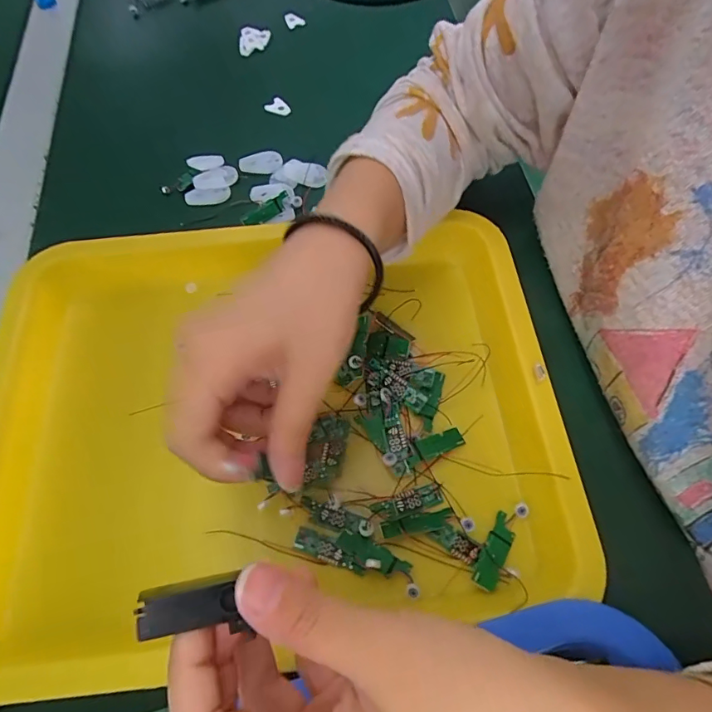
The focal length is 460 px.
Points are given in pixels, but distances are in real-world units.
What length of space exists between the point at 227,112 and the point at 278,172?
8.28 inches

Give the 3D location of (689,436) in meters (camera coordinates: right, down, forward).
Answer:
(0.170, 0.041, 0.236)

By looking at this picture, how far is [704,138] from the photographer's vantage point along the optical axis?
0.611ft

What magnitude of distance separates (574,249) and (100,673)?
0.339 metres

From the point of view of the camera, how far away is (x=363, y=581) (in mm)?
251

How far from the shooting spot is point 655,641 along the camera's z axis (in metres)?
0.206

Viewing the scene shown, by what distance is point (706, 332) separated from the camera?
0.692ft

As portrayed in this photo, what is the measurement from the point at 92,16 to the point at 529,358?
0.575 m

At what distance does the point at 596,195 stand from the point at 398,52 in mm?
425

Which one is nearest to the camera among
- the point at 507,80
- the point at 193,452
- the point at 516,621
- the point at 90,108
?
the point at 193,452

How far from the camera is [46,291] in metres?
0.315

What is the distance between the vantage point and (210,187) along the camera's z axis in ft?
1.245

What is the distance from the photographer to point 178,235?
32.3cm

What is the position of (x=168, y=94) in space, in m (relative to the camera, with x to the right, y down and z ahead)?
(-0.201, -0.279, 0.496)

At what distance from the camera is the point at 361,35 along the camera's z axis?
52.6cm

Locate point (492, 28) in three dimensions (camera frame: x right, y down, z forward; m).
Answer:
(0.074, -0.177, 0.251)

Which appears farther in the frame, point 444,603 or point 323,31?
point 323,31

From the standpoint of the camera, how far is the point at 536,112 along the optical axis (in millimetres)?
265

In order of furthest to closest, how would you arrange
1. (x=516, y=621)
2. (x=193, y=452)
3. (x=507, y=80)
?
(x=507, y=80) > (x=516, y=621) > (x=193, y=452)

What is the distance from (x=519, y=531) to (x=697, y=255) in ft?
0.533

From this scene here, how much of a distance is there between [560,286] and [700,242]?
0.116m

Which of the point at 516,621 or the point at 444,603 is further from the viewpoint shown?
the point at 444,603

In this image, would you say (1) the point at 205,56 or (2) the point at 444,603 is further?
(1) the point at 205,56
